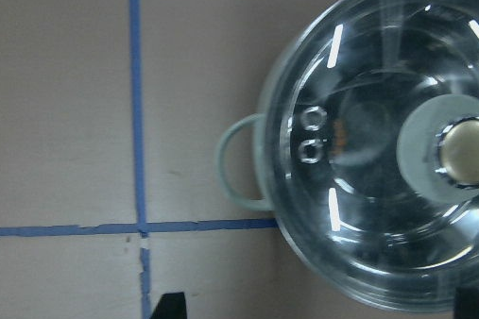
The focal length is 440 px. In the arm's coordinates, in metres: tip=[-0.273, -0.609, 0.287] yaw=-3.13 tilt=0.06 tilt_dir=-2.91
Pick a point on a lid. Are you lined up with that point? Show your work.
Lid: at (424, 147)
Spot straight below the gripper: (287, 204)
Gap right in the picture ≈ 0.082 m
Gap up in the picture ≈ 0.044 m
Picture right, in the arm's axes = (cos(yaw), sin(yaw)) = (cos(-3.13), sin(-3.13)) = (-1.000, -0.012)
Picture up, in the arm's axes = (-sin(yaw), cos(yaw)) = (0.012, -1.000)
Move = gap right × picture right + gap up × picture up = 0.082 × (-1.000, -0.012) + 0.044 × (0.012, -1.000) = (-0.081, -0.045) m
Goal = tip + move = (-0.273, -0.609) + (-0.081, -0.045) = (-0.354, -0.654) m
Length of the move = √((-0.081)² + (-0.045)²) = 0.093 m
Lined up (within 0.02 m)? 0.093 ≥ 0.02, so no
